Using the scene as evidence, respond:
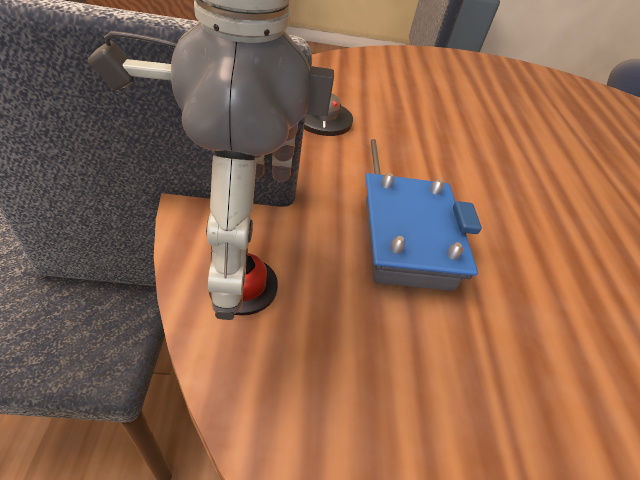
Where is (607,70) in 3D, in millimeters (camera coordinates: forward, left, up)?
(3007, -2144, 1264)

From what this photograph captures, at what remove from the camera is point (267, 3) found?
0.235 meters

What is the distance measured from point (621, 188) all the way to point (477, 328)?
1.601 feet

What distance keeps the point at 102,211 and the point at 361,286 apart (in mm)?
393

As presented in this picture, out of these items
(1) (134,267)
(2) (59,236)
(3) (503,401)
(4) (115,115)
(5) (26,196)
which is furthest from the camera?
(1) (134,267)

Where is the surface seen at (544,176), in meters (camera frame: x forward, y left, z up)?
(0.728, -0.405, 0.115)

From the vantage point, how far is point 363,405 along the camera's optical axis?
39.7 centimetres

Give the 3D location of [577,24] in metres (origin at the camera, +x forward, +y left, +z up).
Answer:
(2.782, -1.777, 1.487)

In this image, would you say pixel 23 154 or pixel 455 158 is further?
pixel 455 158

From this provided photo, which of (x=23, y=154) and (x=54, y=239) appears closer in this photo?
(x=23, y=154)

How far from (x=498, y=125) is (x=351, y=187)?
41.4 centimetres

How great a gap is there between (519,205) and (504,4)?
8.874 ft

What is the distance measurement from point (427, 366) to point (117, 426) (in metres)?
0.945

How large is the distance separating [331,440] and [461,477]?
121mm

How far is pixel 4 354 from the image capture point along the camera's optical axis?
61.6cm

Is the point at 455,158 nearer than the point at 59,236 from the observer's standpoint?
No

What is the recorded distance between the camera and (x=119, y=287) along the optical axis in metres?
0.724

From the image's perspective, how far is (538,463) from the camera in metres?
0.382

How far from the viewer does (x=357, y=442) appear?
37.3cm

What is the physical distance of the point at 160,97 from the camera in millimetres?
459

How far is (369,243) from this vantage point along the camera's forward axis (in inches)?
21.24

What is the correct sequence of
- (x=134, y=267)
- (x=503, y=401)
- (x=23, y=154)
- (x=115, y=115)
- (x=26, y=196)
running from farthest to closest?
(x=134, y=267)
(x=26, y=196)
(x=23, y=154)
(x=115, y=115)
(x=503, y=401)

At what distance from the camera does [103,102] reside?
0.464 metres
